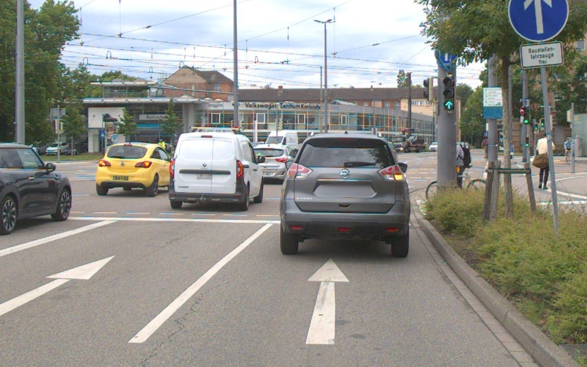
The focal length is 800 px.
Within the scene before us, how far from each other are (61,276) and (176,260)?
1.78 meters

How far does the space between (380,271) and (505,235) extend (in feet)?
5.51

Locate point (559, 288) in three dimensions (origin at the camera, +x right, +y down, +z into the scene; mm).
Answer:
(2264, 848, 6834)

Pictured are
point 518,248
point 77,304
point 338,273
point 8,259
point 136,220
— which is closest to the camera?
point 77,304

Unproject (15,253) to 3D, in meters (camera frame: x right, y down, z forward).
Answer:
(-3.76, 0.90, 11.06)

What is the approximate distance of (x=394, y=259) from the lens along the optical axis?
11088 mm

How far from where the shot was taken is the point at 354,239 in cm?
1073

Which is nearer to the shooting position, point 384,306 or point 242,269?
point 384,306

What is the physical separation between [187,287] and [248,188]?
1027 centimetres

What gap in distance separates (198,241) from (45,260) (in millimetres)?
2909

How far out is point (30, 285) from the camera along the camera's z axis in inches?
343

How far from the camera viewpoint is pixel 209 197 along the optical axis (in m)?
18.0

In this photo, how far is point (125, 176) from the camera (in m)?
22.4

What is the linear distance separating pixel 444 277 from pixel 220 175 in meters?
9.19

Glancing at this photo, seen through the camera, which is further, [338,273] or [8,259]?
[8,259]

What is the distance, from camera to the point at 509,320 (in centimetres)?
711

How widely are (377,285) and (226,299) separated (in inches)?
71.8

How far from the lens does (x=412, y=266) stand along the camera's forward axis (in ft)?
34.7

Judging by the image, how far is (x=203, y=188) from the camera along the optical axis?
59.2 feet

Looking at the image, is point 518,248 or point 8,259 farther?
point 8,259

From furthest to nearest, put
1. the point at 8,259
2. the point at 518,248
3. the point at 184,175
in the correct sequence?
the point at 184,175 → the point at 8,259 → the point at 518,248

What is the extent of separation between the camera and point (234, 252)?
38.1 ft

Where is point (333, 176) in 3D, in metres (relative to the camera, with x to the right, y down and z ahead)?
(0.52, -0.09, 10.40)
